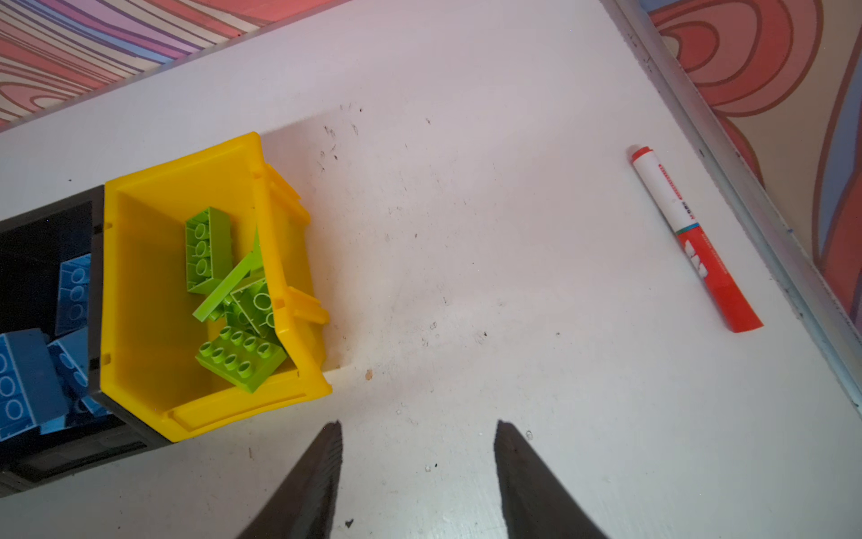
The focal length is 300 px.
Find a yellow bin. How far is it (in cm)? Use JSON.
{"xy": [154, 377], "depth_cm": 20.8}
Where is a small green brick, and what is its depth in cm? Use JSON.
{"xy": [244, 358], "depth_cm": 21.3}
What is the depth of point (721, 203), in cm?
24.3
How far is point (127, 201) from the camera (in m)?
0.23
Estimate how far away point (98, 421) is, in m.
0.25
